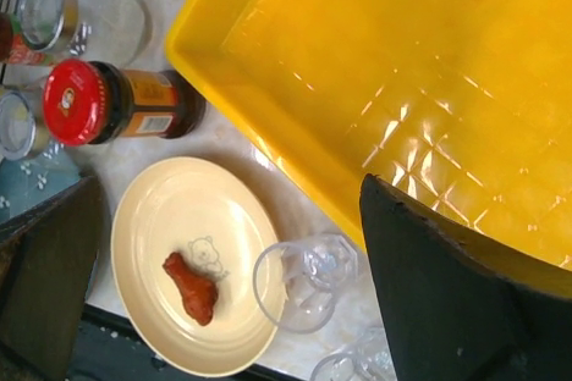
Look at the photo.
### Ranking the objects by how close they appear to the image's bottom edge, closest first, does the red-lidded jar rank above the bottle seen at (82,14)?
yes

### Does dragging the red-lidded jar rightward take it away from the middle of the image?
no

### Would a small rightward step of the gripper, as seen by the wrist camera, shrink its side-to-side gap to the red-lidded jar?
no

### In a left-right flipped copy of this image, is the gripper to the right or left of the bottle seen at (82,14)?
left

